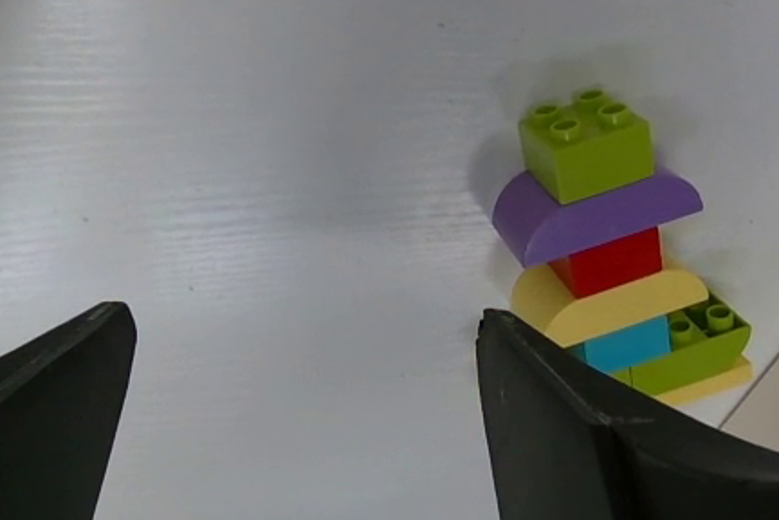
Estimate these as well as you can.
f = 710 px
To line the gripper up with the lime green lego at (586, 147), it needs to move 8.7cm to the right.
To line the gripper up with the red lego at (626, 259), it needs to move 10.9cm to the right.
Moving straight along its axis, the tool tip reaches the level of the red lego at (626, 259) after 6.8cm.
From the lens, the lime green lego at (586, 147) is about 22.0cm away.
